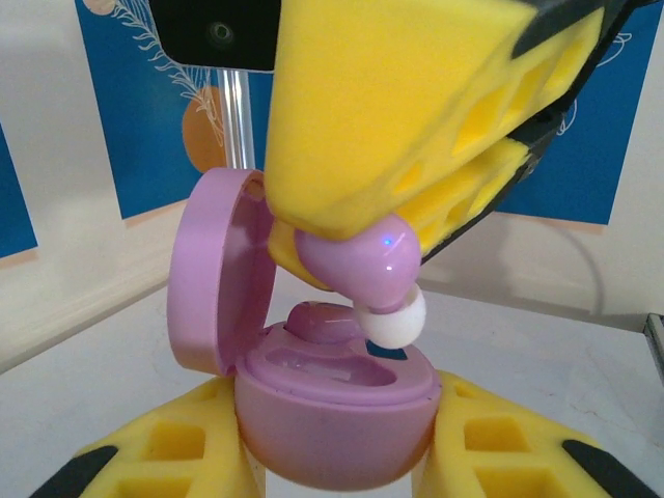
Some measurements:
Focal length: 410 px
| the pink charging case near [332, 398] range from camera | 0.062 m. |
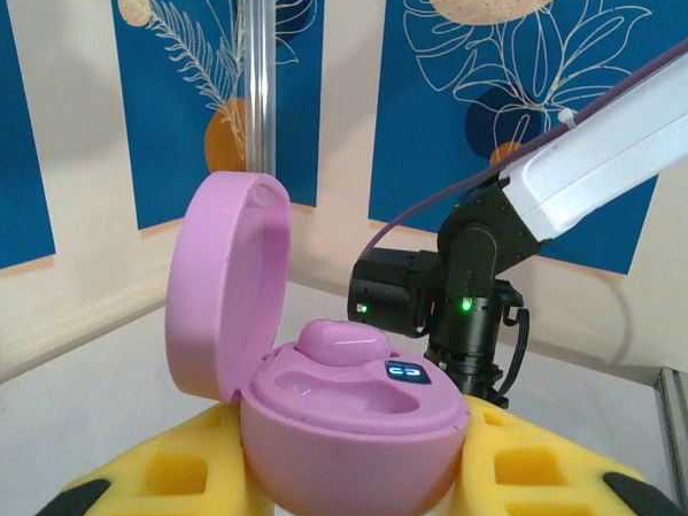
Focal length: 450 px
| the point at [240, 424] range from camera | 0.073 m. |
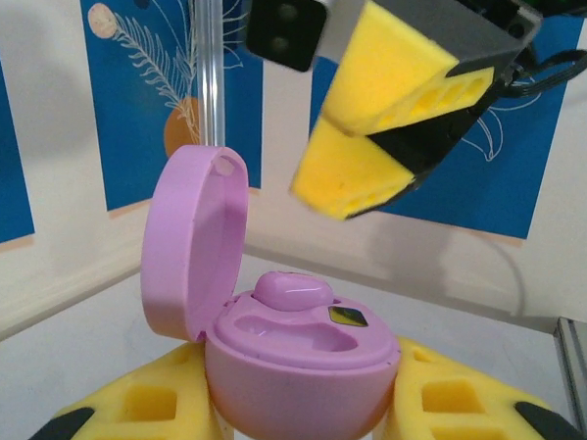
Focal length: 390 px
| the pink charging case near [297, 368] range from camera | 0.062 m. |
